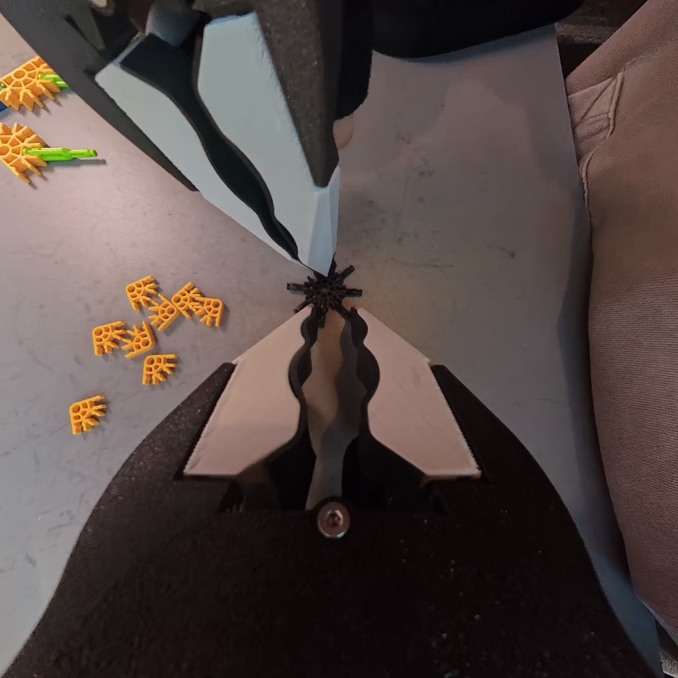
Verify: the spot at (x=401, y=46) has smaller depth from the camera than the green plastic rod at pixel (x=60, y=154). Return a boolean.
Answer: false
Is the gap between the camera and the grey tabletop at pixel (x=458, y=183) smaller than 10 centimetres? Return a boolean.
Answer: false
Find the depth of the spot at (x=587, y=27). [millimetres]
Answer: 205 millimetres
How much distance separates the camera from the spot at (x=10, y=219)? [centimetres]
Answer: 15.8 centimetres
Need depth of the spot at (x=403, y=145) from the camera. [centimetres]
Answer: 17.8 centimetres
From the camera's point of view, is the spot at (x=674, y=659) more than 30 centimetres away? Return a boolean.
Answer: false
